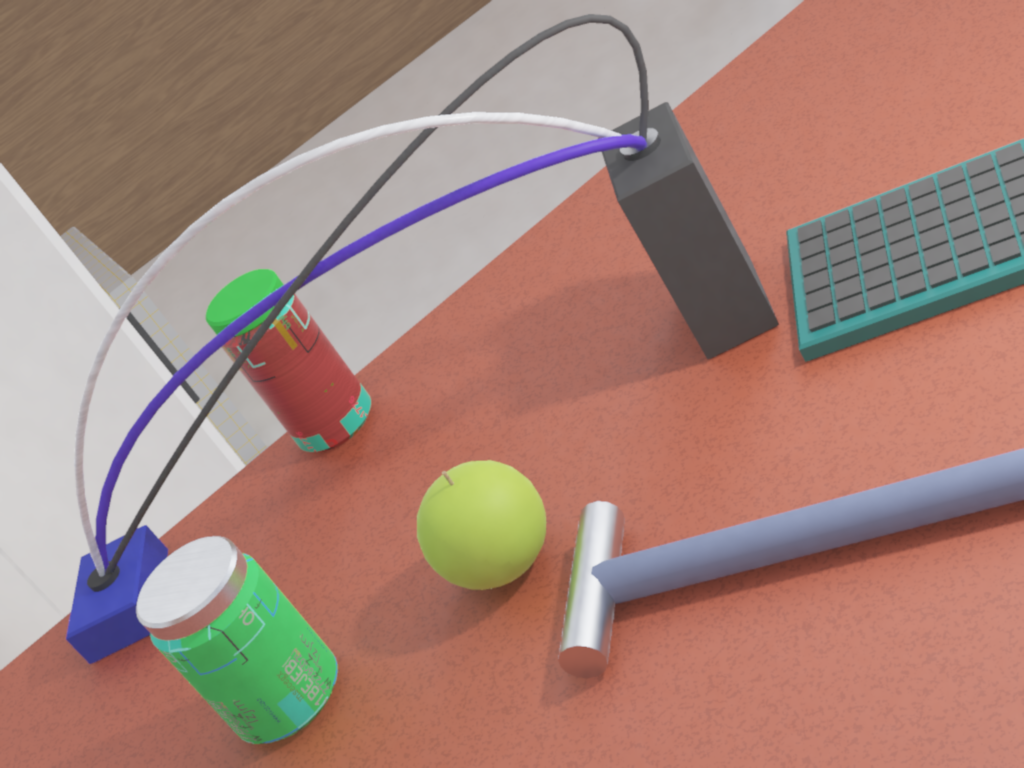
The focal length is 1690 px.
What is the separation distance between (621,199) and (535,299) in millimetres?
242

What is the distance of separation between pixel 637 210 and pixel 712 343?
111 millimetres

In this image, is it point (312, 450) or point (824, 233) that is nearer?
point (824, 233)

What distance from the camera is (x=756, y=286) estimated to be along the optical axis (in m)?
1.05

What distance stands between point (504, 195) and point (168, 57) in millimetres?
1014

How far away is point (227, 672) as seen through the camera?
965 millimetres

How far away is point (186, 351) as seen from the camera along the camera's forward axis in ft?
9.90

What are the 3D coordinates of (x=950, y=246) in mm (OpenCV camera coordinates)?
(265, -83, 1020)

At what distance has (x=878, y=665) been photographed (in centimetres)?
82.5

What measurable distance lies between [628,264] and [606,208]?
90 mm

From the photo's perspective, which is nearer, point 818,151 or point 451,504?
point 451,504

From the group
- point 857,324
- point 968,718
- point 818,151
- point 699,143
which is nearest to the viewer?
point 968,718

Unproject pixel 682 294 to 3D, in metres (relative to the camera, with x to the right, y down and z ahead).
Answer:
(0.106, -0.056, 1.048)

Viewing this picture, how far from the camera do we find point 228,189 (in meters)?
4.13

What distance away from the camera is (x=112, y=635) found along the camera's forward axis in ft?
3.79

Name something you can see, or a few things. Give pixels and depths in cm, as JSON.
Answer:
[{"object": "jar", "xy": [292, 365], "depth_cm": 117.5}]

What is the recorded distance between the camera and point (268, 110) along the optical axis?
4.11 meters

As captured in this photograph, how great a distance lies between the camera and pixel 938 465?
0.91 meters
